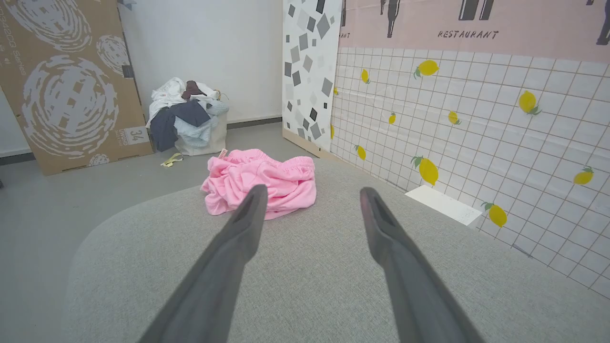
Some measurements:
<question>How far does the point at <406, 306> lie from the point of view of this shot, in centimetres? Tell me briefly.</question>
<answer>Measured from the camera, the point at <406, 306> is 6.4 cm away.</answer>
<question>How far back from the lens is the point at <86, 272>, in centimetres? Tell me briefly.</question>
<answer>The distance from the camera to the point at <86, 272> is 27.2 cm.</answer>
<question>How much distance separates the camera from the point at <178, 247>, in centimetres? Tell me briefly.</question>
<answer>Measured from the camera, the point at <178, 247> is 30.4 cm away.</answer>
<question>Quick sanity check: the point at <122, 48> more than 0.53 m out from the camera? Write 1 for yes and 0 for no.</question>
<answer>1</answer>
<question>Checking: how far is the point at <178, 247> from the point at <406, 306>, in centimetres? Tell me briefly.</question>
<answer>Going straight from the point at <178, 247> to the point at <406, 306> covers 31.4 cm.</answer>
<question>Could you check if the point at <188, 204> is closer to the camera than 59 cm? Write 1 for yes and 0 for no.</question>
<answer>1</answer>
